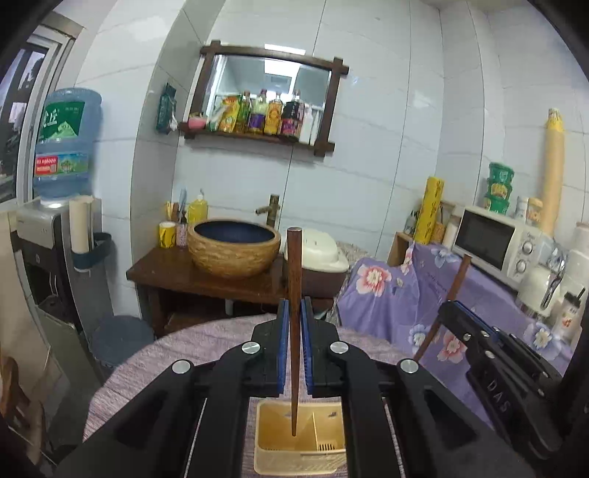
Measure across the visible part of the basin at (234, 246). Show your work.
True size ~ 35.1 cm
Edges: (186, 247), (278, 251)
Size in pixels = sqrt((278 - 186)**2 + (251 - 247)**2) = 92 px
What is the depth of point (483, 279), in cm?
63.5
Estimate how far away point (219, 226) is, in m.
1.000
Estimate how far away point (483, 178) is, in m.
0.800
